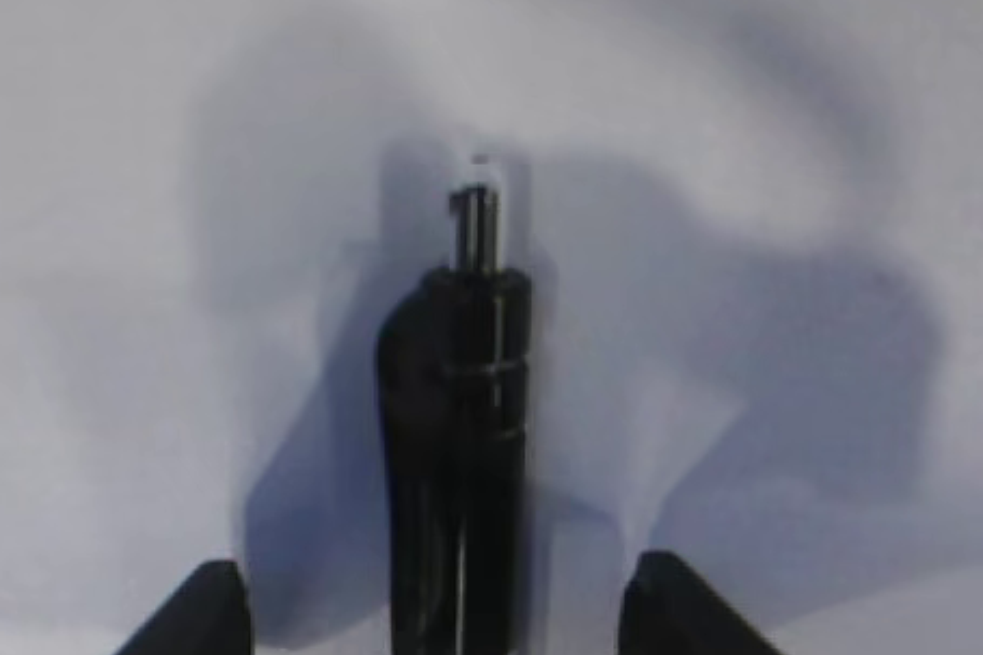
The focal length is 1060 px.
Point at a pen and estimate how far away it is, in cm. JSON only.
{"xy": [463, 539], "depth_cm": 11.1}
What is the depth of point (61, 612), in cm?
12.8
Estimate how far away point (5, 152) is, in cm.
10.9
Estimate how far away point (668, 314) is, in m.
0.11
